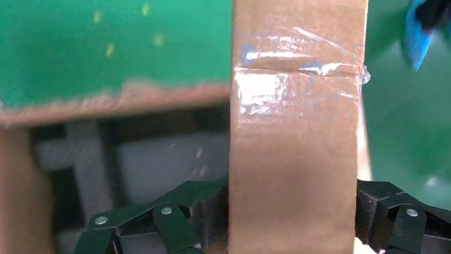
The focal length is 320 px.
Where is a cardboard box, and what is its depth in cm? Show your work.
Pixel: (299, 18)
Edge pixels: (231, 141), (356, 144)
Size in the image = √((356 − 231)² + (144 − 141)²) = 125 px
True size ≈ 4.9 cm
Distance = focal length × true size ÷ size in the image = 320 × 4.9 ÷ 125 = 12.5 cm
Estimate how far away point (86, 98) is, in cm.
49.8
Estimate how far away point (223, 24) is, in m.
0.537
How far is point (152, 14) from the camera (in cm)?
50.5
